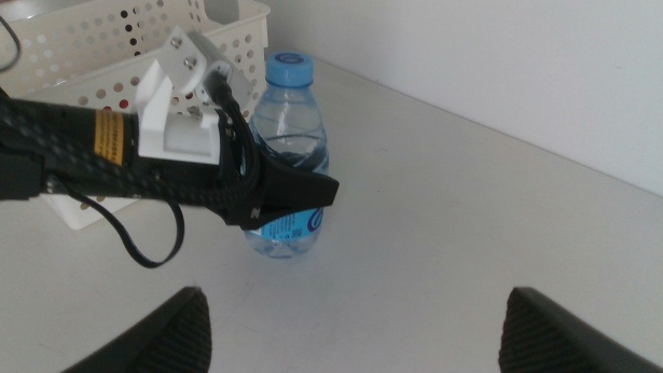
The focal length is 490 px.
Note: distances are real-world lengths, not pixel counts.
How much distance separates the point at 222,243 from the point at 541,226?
286 mm

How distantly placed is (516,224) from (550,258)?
0.148 ft

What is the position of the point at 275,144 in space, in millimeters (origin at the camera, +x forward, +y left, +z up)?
(325, 38, 28)

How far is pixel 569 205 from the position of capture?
0.464 m

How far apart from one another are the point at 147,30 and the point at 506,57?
1.345ft

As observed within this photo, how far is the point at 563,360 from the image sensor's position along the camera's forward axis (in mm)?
91

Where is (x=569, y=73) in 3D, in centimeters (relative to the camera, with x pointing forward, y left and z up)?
(48.0, -23.2, 10.9)

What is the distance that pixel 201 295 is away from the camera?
0.111 metres

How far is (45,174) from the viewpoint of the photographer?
258mm

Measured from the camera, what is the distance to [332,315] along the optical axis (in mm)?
366

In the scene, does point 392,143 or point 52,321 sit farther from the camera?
point 392,143

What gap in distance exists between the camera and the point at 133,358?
82 millimetres

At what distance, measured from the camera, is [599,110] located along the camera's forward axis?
47.7 cm

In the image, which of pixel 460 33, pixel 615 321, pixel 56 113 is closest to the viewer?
pixel 56 113

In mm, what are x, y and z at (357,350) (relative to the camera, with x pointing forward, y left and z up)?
(341, -18, -115)

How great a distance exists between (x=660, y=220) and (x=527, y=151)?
143 mm

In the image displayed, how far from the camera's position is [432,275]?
1.301ft

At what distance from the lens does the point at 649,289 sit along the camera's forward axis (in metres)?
0.381

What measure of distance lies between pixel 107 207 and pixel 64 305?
0.349 feet

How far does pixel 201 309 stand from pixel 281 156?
0.729 feet

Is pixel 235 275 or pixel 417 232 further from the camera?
pixel 417 232

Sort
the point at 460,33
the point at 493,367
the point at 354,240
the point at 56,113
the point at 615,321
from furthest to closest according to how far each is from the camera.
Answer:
the point at 460,33
the point at 354,240
the point at 615,321
the point at 493,367
the point at 56,113

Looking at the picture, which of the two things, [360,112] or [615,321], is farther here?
[360,112]
